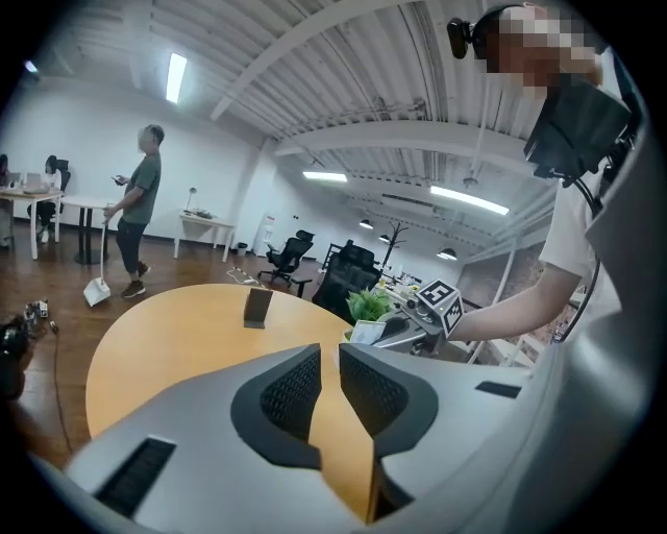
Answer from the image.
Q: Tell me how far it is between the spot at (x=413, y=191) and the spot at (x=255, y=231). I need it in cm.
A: 421.0 centimeters
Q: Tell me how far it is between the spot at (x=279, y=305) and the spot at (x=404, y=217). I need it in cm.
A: 510.7 centimeters
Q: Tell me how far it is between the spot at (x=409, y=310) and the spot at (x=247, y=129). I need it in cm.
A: 454.0 centimeters
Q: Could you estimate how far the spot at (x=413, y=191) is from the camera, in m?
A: 3.455 meters
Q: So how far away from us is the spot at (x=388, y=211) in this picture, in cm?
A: 498.4 centimeters
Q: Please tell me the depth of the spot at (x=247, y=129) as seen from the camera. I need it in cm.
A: 277.5 centimeters
